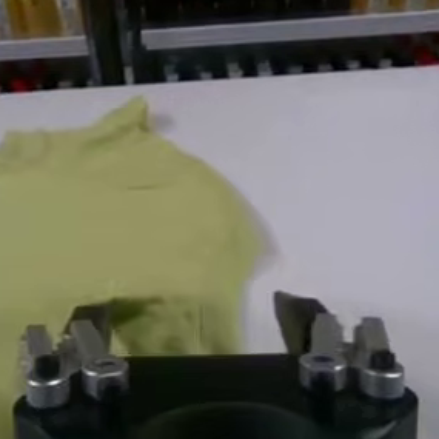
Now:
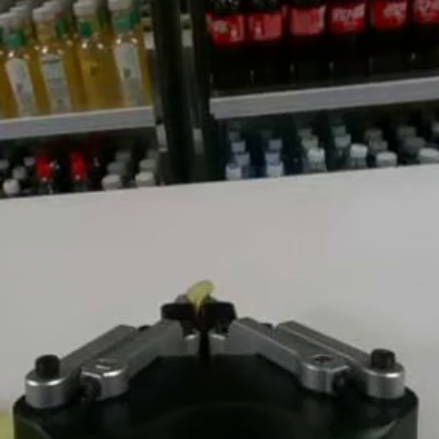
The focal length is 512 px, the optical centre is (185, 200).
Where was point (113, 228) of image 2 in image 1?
[25, 119]
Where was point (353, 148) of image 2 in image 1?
hidden
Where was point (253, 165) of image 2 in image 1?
hidden
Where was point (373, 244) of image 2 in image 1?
[222, 128]
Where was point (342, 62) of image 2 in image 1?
[262, 0]
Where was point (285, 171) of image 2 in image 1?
hidden
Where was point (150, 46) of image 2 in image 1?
out of view
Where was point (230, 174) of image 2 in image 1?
hidden
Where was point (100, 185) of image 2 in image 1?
hidden
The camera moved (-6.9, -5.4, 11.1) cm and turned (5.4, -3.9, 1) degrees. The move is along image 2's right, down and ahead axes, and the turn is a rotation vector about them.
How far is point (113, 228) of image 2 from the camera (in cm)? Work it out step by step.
Match in image 1: (25, 119)
Lens distortion: small
Corrected for the turn = (25, 119) rotated by (-5.4, 3.9, -1) degrees = (63, 171)
Shift in y = 171 - 228 = -57 px
Pixels from centre = 171 - 200 = -29 px
Depth = (focal length * move down - pixels from centre * move ahead) / shift = (512 * (-5.4) - (-29) * 11.1) / (-57) = (-2764.8 - (-321.9)) / (-57) = -2442.9 / (-57) = 42.9 cm
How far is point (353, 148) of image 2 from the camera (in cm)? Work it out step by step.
Match in image 1: hidden, so can't triangulate
Estimated depth: about 98.8 cm
